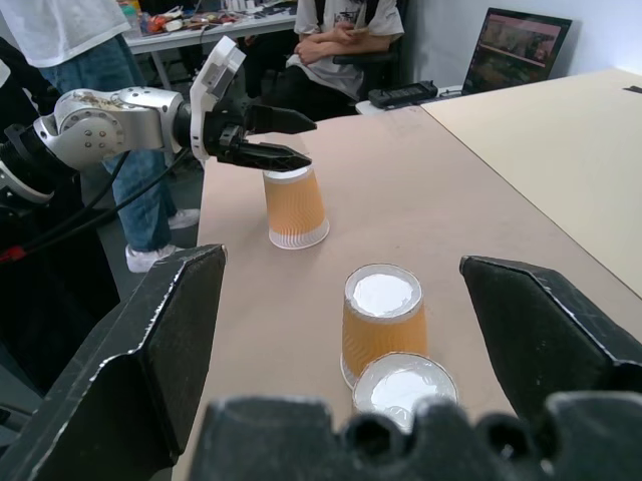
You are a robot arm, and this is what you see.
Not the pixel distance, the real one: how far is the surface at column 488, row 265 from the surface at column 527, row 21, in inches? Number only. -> 41.5
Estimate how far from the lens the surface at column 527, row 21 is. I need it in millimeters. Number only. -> 902
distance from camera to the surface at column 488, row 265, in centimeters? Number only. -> 9.0
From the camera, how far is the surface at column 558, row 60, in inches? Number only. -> 35.2
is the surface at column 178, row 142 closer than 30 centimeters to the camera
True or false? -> False.
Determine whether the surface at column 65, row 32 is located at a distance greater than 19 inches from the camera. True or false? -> True.
